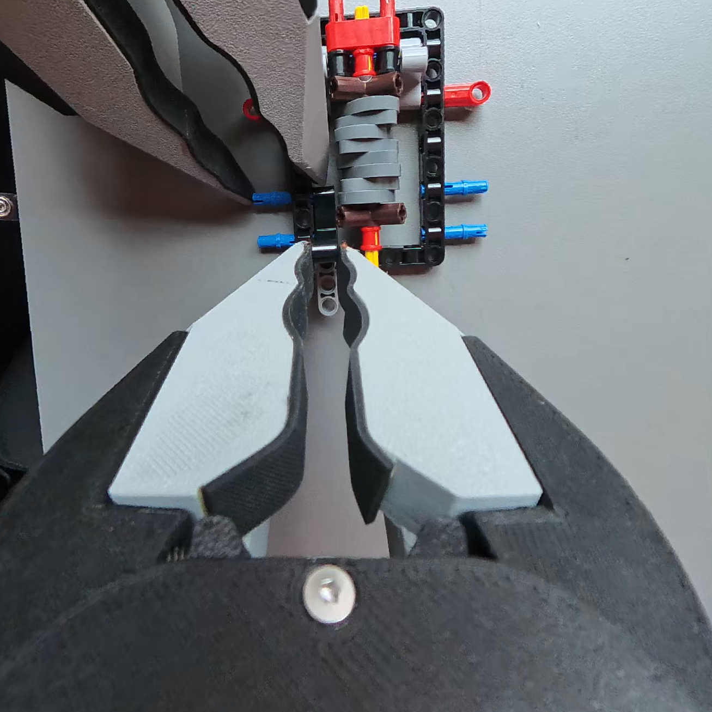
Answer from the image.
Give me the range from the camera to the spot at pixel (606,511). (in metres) 0.069 metres
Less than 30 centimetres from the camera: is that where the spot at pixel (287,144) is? yes
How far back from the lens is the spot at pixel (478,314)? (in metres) 0.178 metres
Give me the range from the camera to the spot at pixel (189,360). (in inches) 3.4 inches
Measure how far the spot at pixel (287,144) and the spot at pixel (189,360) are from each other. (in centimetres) 7.7 centimetres
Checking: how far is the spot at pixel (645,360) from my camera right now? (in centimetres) 18.3 centimetres
